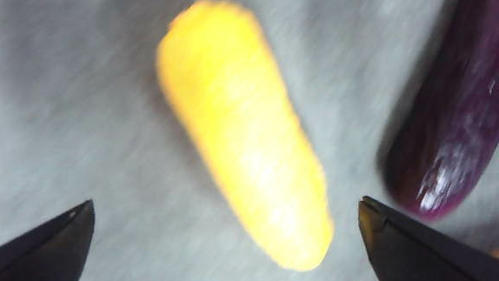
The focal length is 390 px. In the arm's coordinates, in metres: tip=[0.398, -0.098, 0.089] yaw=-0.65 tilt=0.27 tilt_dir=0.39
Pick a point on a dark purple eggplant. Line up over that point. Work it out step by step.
Dark purple eggplant: at (443, 146)
Spot straight below the gripper: (211, 174)
Error right in the image ≈ 0.112 m
Error up in the image ≈ 0.012 m
Image right, in the arm's axes = (cos(yaw), sin(yaw)) = (cos(-0.65), sin(-0.65)) = (0.796, -0.605)
Image up, in the arm's axes = (-sin(yaw), cos(yaw)) = (0.605, 0.796)
Move = error right × image right + error up × image up = 0.112 × (0.796, -0.605) + 0.012 × (0.605, 0.796) = (0.096, -0.058) m
Goal = tip + move = (0.398, -0.098) + (0.096, -0.058) = (0.494, -0.156) m
Distance to move = √(0.096² + (-0.058)²) = 0.112 m
Lined up before the move (within 0.02 m)? 0.112 ≥ 0.02, so no
